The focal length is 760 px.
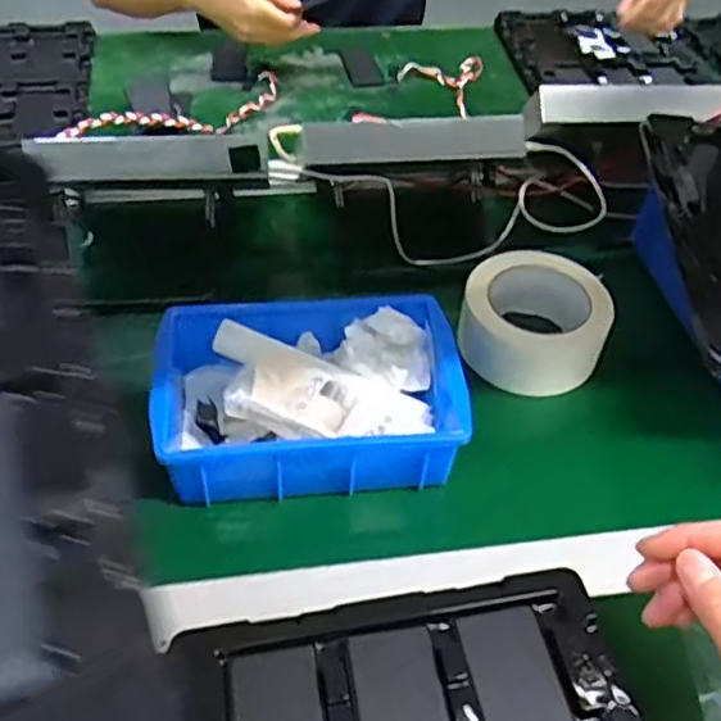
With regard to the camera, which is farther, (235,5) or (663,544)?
(235,5)

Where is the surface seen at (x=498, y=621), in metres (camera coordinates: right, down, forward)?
(0.071, 0.135, 0.395)

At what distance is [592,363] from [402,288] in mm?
178

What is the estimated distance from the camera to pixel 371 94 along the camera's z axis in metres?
0.860

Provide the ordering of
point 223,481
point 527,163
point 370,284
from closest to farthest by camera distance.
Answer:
point 223,481 < point 370,284 < point 527,163

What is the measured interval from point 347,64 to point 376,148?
31.4 centimetres

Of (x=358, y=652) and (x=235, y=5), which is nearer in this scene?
(x=358, y=652)

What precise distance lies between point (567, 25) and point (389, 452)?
0.742 m

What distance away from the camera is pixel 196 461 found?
1.545ft

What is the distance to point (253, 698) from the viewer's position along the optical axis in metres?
0.366

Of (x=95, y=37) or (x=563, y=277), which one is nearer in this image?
(x=563, y=277)

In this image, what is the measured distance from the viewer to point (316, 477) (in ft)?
1.626

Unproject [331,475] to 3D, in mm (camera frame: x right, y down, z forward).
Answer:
(-19, 75, 496)

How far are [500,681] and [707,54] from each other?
0.835m

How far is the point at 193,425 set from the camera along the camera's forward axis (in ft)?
1.735

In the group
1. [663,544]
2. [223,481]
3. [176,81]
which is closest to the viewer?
[663,544]

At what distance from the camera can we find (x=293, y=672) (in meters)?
0.376

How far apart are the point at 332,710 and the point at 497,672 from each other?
8.3cm

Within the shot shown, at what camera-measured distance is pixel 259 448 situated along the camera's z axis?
47.5cm

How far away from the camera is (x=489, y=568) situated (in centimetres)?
46.1

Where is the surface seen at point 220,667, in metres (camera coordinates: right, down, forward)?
(-0.069, 0.150, 0.374)

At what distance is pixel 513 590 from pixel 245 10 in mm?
665

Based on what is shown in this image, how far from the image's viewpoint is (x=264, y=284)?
0.695 metres
